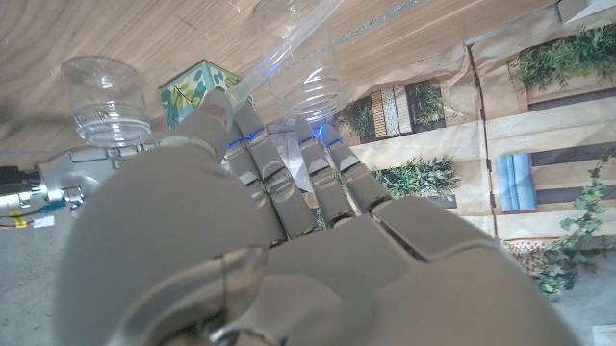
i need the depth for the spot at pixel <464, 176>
Somewhere near 51.8 centimetres.

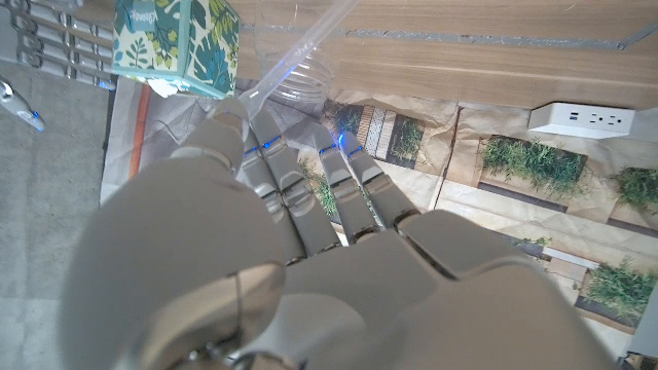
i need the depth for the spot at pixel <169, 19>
Somewhere near 28.0 centimetres.

